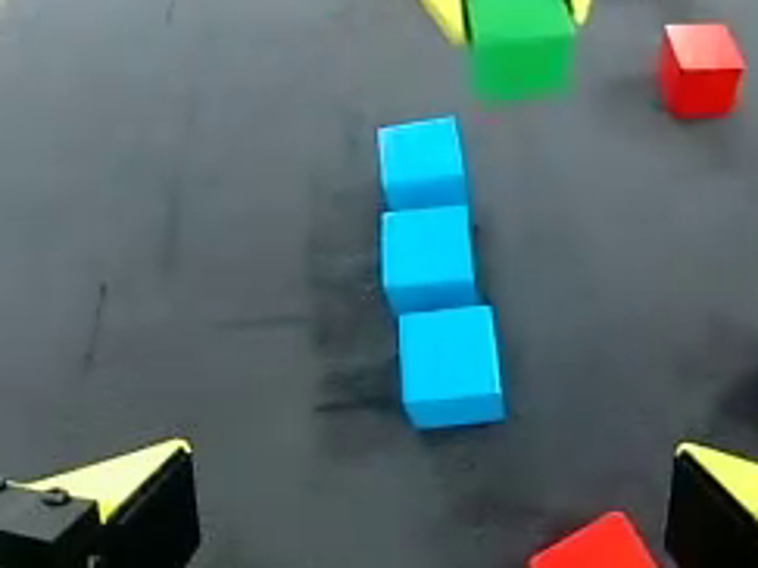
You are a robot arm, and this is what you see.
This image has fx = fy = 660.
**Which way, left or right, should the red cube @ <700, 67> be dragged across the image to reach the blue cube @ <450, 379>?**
left

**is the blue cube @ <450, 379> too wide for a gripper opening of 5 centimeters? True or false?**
false

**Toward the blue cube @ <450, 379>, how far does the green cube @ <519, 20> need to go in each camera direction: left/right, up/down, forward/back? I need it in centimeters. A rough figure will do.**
left: 2 centimeters, down: 11 centimeters, forward: 1 centimeter

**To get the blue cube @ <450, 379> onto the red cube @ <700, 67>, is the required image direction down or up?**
up

